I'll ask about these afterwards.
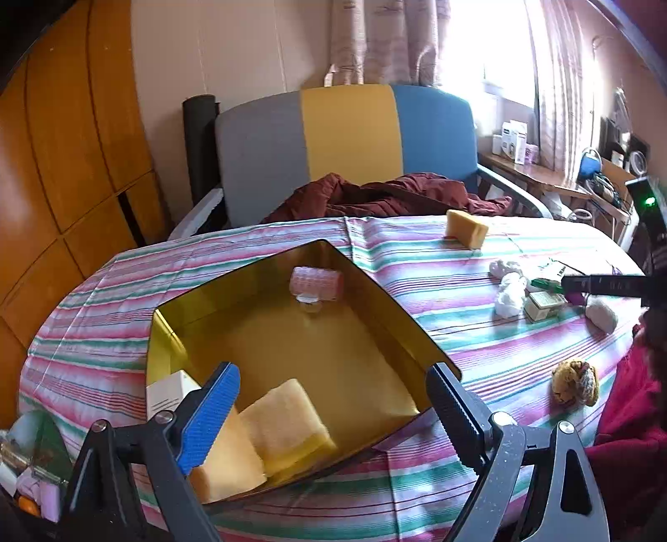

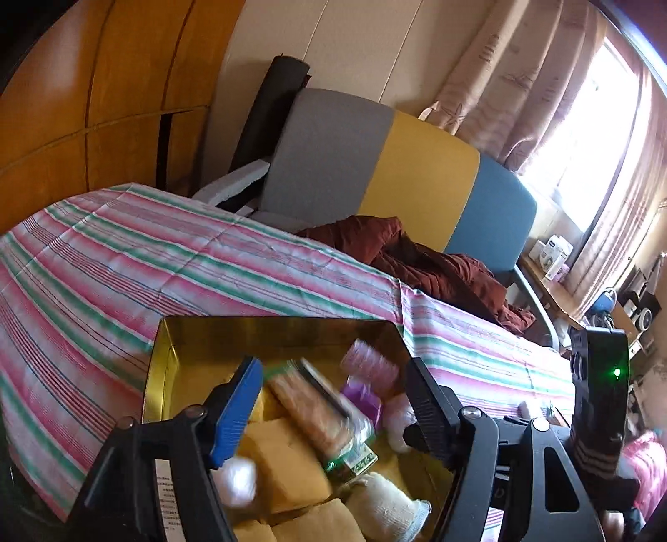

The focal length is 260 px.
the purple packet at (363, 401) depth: 23.5cm.
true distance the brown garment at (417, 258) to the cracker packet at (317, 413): 49.8cm.
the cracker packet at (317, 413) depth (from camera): 20.5cm.
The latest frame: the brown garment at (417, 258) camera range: 60.9cm.
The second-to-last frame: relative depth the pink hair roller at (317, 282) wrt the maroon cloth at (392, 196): -29.1cm.
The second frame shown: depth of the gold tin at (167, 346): 23.3cm.
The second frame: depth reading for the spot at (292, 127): 81.1cm.
